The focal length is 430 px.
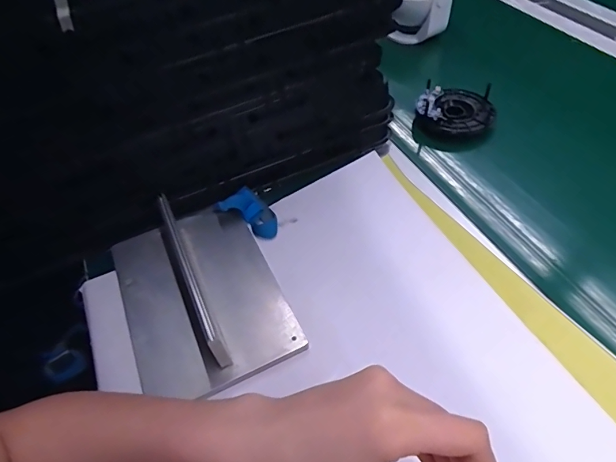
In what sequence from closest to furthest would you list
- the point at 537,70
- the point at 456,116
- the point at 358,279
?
the point at 358,279 → the point at 456,116 → the point at 537,70

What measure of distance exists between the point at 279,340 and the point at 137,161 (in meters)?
0.219

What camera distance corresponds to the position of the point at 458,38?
0.738m

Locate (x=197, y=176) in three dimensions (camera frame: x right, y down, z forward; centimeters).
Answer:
(-11.9, -5.9, 46.8)

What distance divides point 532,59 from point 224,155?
59.6cm

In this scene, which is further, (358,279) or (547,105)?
(547,105)

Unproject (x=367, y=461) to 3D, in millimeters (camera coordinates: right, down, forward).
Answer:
(28, 107, 200)

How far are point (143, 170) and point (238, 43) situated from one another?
156mm

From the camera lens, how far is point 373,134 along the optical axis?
53.3 centimetres

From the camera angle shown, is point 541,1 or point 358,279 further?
point 541,1

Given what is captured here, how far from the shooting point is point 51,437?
0.286m

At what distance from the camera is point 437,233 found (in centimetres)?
43.8

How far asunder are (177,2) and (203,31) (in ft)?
0.095

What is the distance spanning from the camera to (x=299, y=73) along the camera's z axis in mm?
425

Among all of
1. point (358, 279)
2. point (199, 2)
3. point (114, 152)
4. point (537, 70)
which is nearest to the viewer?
point (199, 2)

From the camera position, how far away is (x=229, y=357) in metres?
0.360

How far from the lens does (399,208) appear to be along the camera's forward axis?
1.487 feet

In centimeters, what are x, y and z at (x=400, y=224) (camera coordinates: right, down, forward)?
(9.5, -0.7, 44.6)

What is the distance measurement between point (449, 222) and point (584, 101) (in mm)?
517

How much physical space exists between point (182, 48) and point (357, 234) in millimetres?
240

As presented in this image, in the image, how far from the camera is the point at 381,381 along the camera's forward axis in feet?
0.714

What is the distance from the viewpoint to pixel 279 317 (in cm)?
39.4

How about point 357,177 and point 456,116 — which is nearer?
point 357,177
